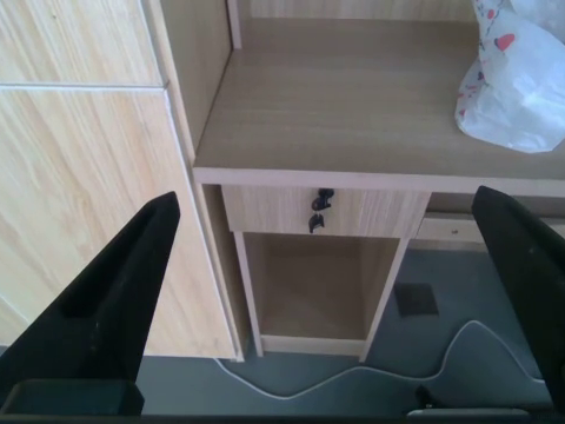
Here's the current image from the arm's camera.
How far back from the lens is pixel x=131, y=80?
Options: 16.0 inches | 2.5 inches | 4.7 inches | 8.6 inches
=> 16.0 inches
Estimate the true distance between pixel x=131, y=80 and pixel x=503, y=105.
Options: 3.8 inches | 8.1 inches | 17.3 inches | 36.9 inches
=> 17.3 inches
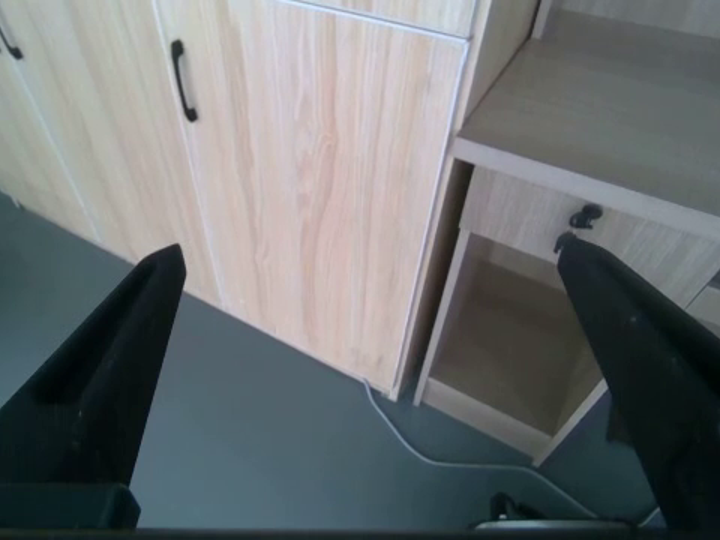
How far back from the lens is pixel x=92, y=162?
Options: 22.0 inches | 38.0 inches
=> 38.0 inches
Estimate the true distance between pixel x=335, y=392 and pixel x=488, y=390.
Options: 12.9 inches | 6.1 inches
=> 12.9 inches
